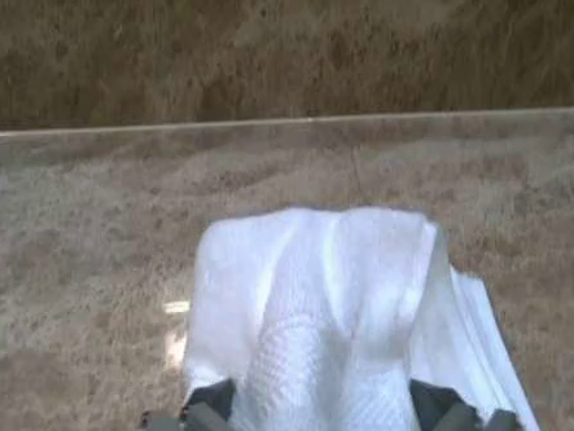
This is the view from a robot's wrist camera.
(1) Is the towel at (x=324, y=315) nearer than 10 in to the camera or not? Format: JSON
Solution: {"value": true}
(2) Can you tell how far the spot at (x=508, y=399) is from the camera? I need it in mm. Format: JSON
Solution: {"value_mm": 204}
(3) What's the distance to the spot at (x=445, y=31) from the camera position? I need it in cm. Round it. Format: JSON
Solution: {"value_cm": 43}
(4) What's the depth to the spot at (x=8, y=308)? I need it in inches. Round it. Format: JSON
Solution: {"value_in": 11}
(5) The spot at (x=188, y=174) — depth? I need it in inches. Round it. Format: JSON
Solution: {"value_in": 15}
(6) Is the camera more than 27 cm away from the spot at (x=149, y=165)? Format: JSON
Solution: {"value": true}
